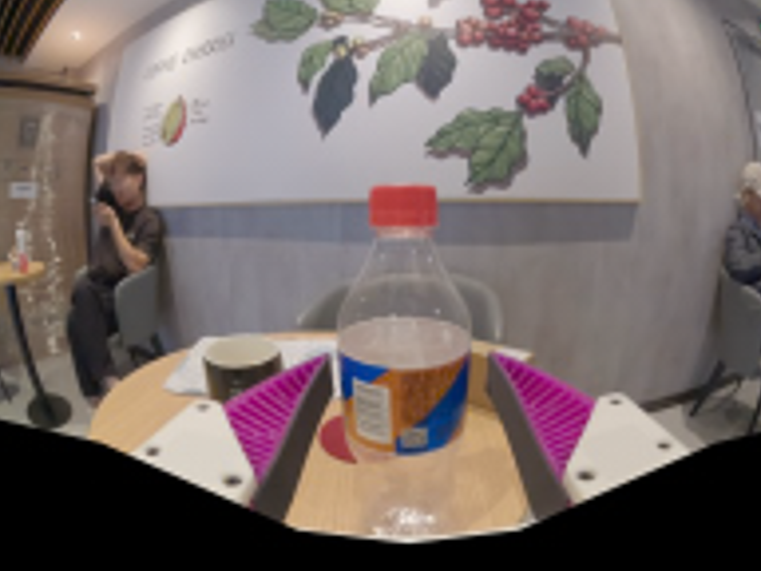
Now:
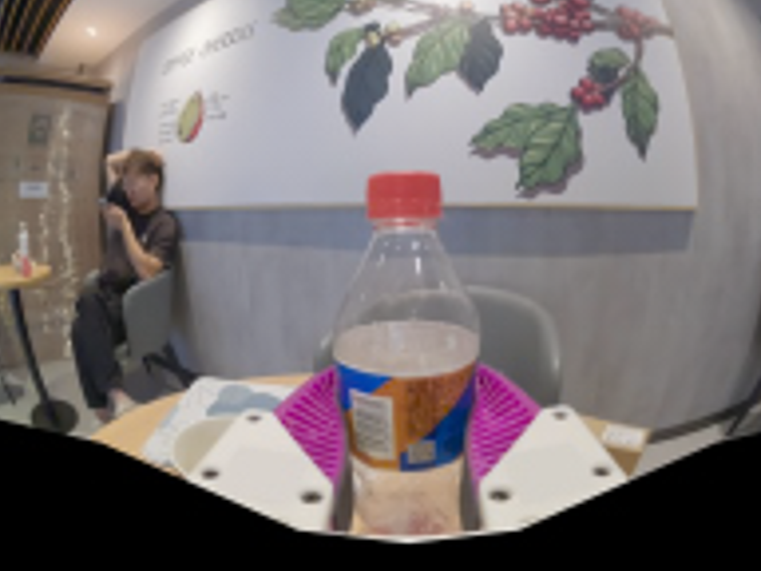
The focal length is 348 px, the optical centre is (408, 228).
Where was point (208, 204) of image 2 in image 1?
[190, 202]
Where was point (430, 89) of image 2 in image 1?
[391, 97]
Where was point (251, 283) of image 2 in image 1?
[231, 274]
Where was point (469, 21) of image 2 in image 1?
[427, 36]
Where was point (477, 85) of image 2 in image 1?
[433, 93]
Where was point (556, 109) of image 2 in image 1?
[503, 113]
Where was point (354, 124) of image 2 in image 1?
[323, 129]
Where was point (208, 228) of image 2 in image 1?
[190, 224]
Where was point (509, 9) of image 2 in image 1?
[464, 24]
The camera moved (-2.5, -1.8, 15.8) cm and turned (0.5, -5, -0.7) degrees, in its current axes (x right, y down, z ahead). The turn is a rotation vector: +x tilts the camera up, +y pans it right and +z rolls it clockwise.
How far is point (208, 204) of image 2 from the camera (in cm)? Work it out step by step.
Same point in image 1: (190, 202)
Lens distortion: too large to triangulate
Depth by eye ~ 143.4 cm
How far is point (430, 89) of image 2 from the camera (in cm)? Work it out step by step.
Same point in image 1: (391, 97)
Lens distortion: too large to triangulate
Depth by eye ~ 113.4 cm
